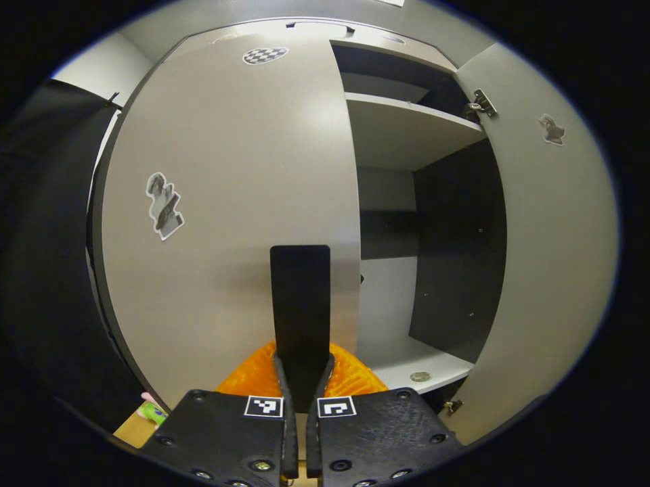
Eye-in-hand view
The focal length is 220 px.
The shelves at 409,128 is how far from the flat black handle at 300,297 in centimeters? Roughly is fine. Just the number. 31
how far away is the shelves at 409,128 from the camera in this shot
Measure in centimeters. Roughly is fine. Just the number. 26
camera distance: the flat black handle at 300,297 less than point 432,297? Yes.
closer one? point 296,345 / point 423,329 point 296,345
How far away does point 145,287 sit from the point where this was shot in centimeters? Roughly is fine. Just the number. 15
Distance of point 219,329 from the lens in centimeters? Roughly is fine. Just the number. 17
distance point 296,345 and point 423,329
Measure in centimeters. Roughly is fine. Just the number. 44
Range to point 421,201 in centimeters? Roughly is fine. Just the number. 45
